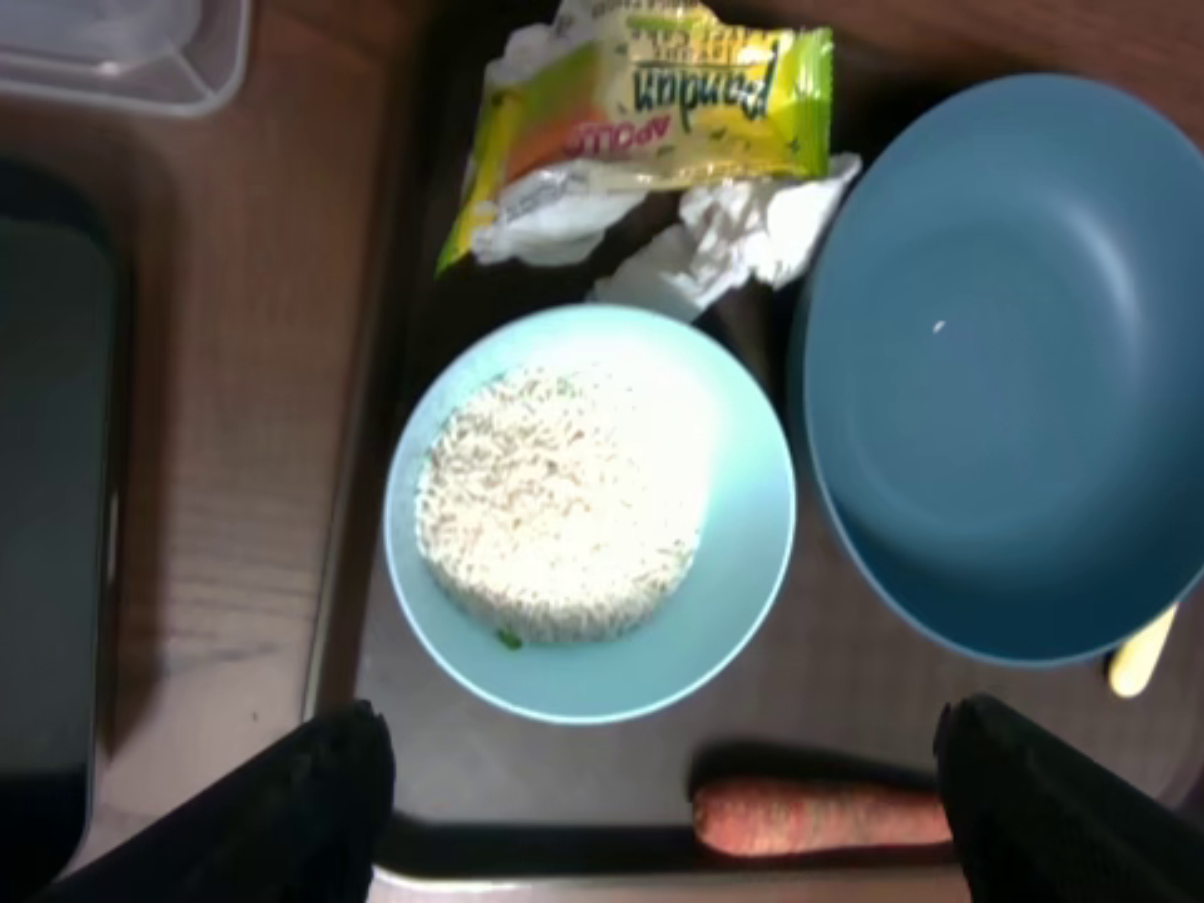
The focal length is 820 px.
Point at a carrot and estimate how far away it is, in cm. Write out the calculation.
Pixel: (761, 816)
Edge pixels: (821, 786), (821, 849)
Size in the image = 849 - 786 = 63 px
True size: about 2.2 cm
Depth = focal length * true size / size in the image = 820 * 2.2 / 63 = 28.6 cm
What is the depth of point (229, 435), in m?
0.243
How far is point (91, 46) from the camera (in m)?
0.223
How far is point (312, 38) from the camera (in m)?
0.243
